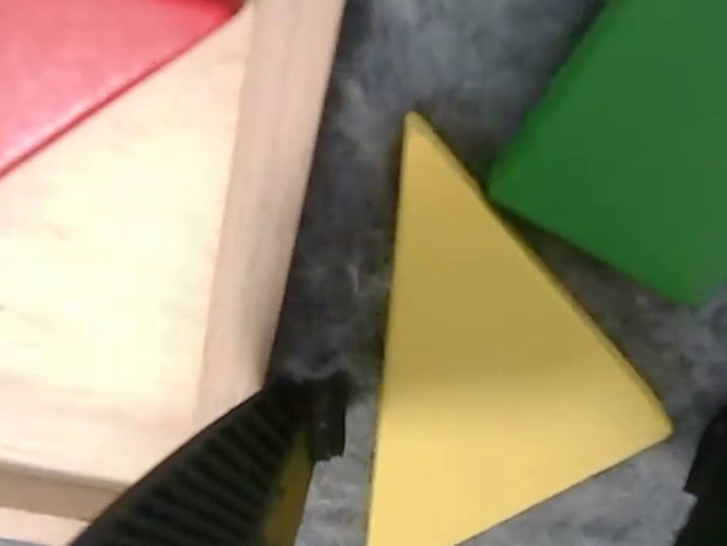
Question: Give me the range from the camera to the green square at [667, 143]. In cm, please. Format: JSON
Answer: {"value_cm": 8.1}

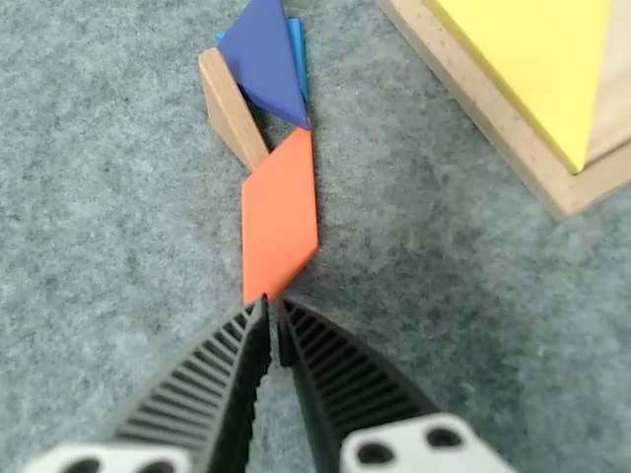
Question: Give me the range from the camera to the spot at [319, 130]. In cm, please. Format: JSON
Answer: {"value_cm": 15.7}

